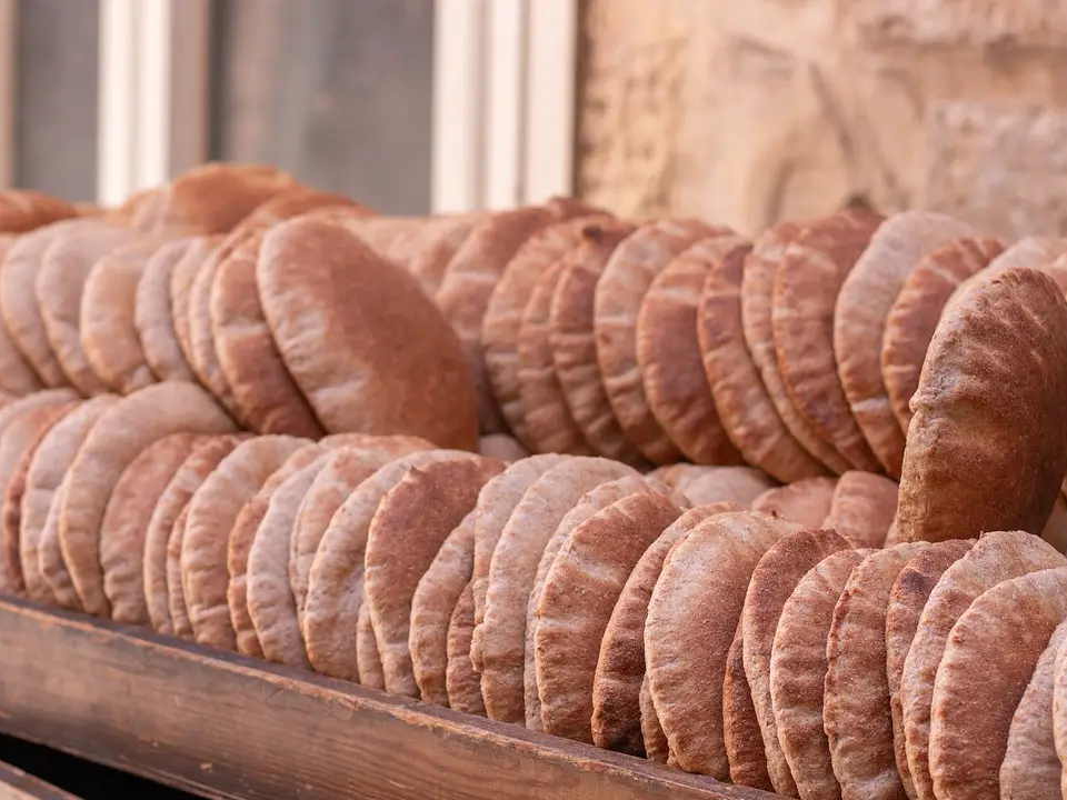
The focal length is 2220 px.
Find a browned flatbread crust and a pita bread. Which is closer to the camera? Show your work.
Browned flatbread crust: at (985, 423), depth: about 121.7 cm
Pita bread: at (938, 632), depth: about 110.4 cm
Depths: 110.4 < 121.7
Closer: pita bread
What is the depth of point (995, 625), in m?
1.09
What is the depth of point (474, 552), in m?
1.35
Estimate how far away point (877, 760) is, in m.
1.13
